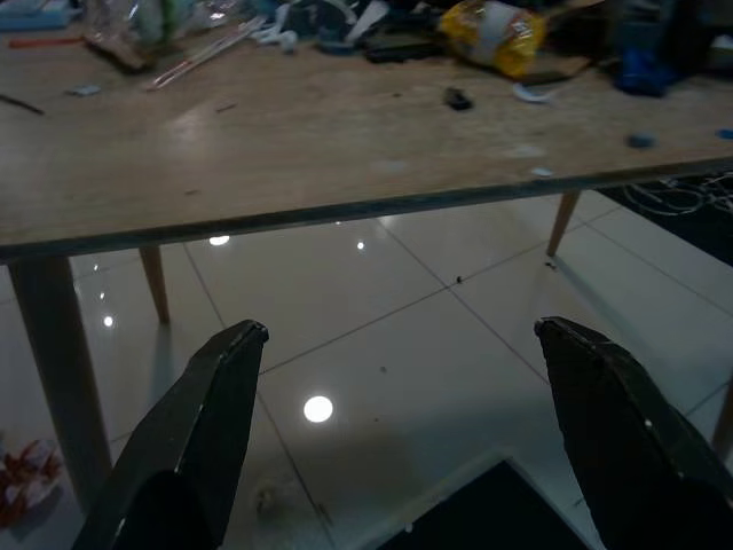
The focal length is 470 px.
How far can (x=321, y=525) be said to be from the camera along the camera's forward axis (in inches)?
33.60

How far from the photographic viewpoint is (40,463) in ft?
2.806

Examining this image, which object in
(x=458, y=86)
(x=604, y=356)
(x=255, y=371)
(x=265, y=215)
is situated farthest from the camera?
(x=458, y=86)

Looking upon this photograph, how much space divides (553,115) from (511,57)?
87mm

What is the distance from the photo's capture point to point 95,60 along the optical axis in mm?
536

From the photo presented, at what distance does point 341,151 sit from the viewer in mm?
393

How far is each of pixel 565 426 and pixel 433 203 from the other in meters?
0.270

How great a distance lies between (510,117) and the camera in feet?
1.496

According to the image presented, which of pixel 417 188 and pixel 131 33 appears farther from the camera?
pixel 131 33

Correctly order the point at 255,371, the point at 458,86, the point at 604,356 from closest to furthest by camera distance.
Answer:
the point at 604,356 < the point at 255,371 < the point at 458,86

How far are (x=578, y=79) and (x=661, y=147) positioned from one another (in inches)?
6.91

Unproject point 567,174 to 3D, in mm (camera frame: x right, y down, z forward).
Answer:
(155, -80, 371)

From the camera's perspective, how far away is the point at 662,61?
0.516 meters

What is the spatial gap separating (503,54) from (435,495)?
75.5 cm

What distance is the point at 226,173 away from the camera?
0.364 meters

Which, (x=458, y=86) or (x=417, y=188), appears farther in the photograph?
(x=458, y=86)

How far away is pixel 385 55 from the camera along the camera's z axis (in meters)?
0.551

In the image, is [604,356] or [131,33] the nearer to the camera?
[604,356]

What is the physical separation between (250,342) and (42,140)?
0.417 meters

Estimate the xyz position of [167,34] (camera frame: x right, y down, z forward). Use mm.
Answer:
(-233, -275, 533)

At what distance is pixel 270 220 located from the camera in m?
0.326

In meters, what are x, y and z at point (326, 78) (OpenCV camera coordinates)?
(-0.049, -0.218, 0.519)

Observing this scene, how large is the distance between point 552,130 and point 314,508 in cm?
76.7
